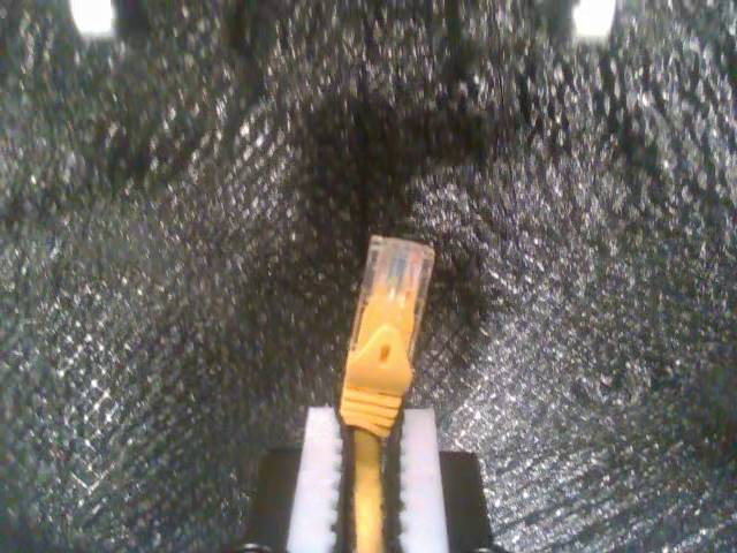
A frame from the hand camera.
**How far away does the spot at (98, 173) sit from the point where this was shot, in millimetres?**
385 mm

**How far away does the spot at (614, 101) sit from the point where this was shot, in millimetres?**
367 mm

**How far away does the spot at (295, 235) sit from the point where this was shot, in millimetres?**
378 mm

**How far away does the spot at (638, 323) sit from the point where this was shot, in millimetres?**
369 mm

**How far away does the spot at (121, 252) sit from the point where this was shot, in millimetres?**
385 mm

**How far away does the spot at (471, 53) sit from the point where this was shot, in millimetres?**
371 mm

